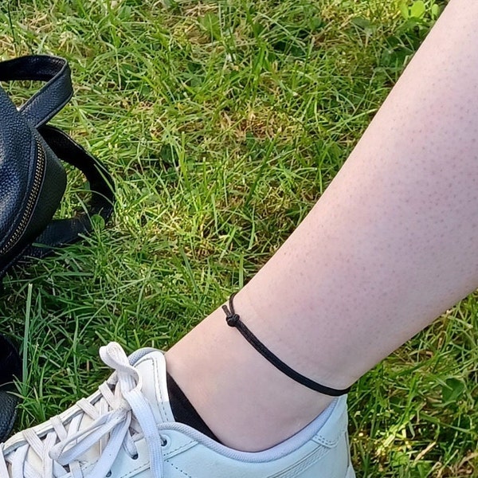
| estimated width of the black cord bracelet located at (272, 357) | 0.4cm. |
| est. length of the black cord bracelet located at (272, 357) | 7.4cm. |
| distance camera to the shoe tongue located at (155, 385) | 60.3cm. |
